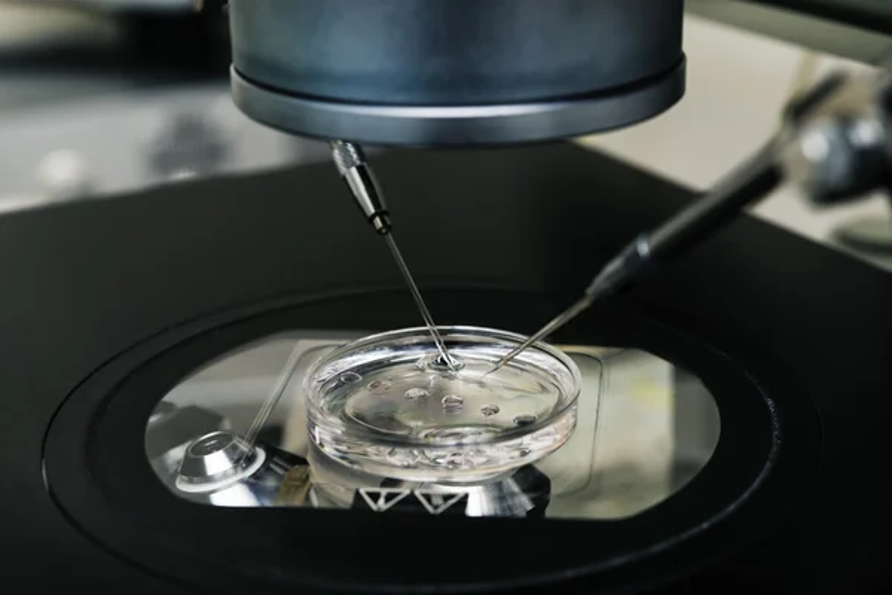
the glass petri dish rim span (cm):
5.7
the needle at 675,234 compared to the petri dish, nearer:
needle
longest extent of the petri dish (cm):
5.4
depth of the silver metal rod at 419,301 (cm):
40.0
